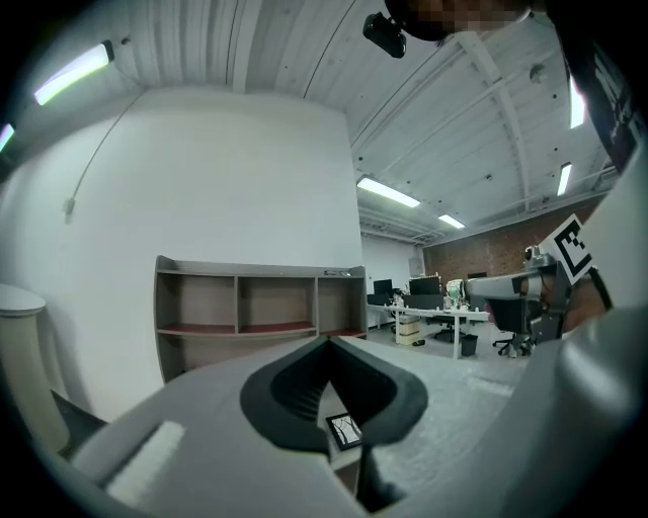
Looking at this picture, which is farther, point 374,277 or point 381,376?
point 374,277

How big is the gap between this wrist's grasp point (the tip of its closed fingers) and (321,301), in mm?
651

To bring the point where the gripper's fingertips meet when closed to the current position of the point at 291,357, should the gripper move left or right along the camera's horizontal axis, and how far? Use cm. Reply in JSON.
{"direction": "left", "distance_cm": 2.7}

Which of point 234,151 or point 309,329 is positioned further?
point 234,151

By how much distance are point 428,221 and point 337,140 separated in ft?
12.175

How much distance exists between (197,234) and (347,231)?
30.21 inches

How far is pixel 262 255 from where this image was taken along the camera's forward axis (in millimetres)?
659

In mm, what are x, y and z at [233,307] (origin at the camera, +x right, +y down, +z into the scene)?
(-385, 191, 565)

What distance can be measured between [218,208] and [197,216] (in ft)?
0.325

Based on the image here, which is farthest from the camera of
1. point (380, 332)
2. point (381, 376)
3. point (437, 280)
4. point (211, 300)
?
point (380, 332)

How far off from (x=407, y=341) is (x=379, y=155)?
316.5 cm

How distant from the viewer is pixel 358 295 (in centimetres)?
74.7

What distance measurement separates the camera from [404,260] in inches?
189.38

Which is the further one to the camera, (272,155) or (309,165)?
(309,165)

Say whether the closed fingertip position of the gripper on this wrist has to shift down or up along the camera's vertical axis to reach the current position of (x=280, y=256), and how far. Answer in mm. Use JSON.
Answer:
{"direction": "up", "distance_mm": 76}

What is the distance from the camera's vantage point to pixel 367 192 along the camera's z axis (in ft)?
8.399

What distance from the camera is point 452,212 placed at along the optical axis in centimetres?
317.2

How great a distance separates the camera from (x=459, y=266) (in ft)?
12.953

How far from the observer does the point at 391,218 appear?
3.303 metres

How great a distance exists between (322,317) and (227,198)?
74.3 centimetres

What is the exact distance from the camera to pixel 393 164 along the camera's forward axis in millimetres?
1836

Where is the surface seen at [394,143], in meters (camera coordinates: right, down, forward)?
(0.845, -1.466, 1.514)

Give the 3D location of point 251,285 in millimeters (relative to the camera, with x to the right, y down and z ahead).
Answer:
(-323, 107, 620)

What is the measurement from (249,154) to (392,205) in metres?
2.965

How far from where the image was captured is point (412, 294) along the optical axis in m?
2.522

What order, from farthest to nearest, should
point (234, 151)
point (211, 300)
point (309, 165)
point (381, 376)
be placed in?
point (309, 165) > point (234, 151) > point (211, 300) > point (381, 376)

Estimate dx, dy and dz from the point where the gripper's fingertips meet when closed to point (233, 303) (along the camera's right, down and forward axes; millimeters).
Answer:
(-393, 121, 458)
